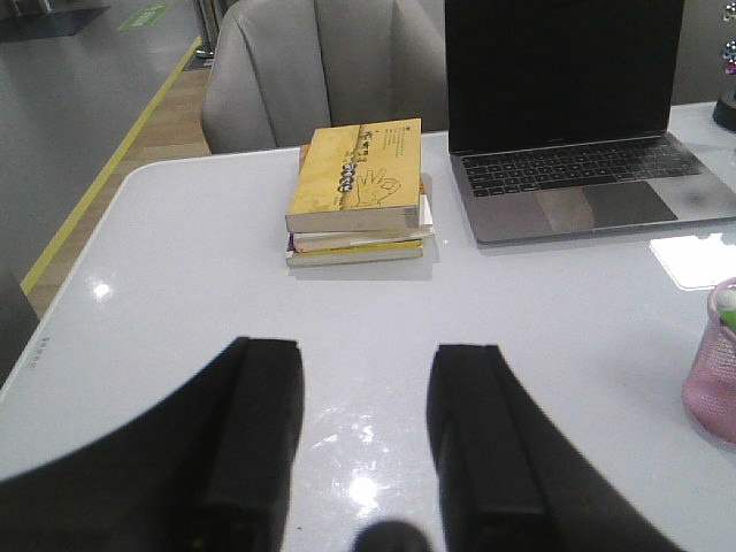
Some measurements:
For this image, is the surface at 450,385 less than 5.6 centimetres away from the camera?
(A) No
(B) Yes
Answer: (A)
